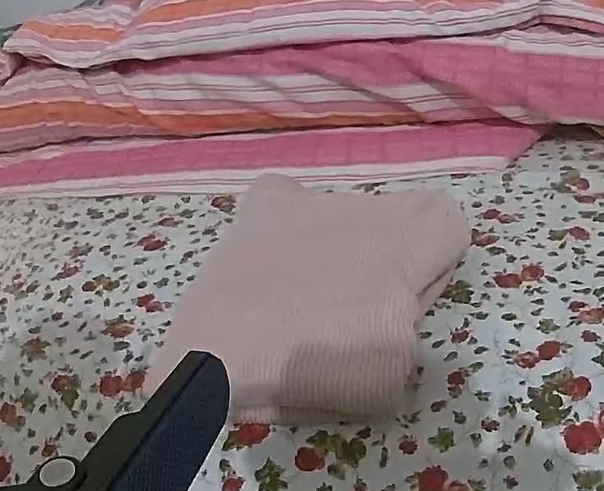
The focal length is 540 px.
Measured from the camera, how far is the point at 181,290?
0.499 m

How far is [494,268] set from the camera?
0.431 metres

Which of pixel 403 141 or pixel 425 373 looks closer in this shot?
pixel 425 373

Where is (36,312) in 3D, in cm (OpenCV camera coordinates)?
(-27.7, 7.0, 50.9)

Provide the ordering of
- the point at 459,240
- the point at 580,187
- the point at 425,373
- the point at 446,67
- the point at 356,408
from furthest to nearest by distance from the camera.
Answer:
the point at 446,67, the point at 580,187, the point at 459,240, the point at 425,373, the point at 356,408

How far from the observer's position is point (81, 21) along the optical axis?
75.6 centimetres

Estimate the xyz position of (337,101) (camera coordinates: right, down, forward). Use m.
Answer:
(0.039, -0.169, 0.631)

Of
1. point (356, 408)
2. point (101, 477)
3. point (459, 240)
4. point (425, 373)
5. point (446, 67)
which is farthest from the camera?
point (446, 67)

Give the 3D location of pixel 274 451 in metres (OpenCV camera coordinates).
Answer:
(-0.024, 0.131, 0.334)

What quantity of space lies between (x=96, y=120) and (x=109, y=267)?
0.946ft

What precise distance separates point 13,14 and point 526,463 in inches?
52.73

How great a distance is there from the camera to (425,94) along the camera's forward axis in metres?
0.588

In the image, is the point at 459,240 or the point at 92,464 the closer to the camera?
the point at 92,464

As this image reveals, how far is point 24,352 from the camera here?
0.455 m

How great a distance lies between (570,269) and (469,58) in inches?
10.77

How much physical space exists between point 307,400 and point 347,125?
414 millimetres

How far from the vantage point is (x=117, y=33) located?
705mm

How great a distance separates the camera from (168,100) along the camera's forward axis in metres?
0.687

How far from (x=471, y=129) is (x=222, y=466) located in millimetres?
461

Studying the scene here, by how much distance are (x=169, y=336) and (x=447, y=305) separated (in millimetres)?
216

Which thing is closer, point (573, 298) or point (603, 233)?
point (573, 298)

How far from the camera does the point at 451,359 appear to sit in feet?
1.156

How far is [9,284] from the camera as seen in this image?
1.848 ft
